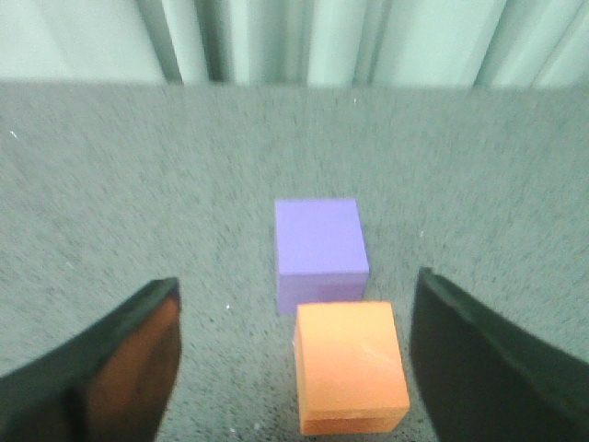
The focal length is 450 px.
In the depth comparison of the point at 393,130 and the point at 211,296, the closer one is the point at 211,296.
Looking through the camera, the point at 376,174 is about 42.9 centimetres away.
The z-distance from the camera to the point at 495,48 is 50.2 centimetres.
The estimated depth of the point at 284,252 from the camera is 30.1 centimetres.
The distance between the lens and the point at 289,319 is 33.5 centimetres.
The point at 168,90 is at a depth of 49.1 centimetres.
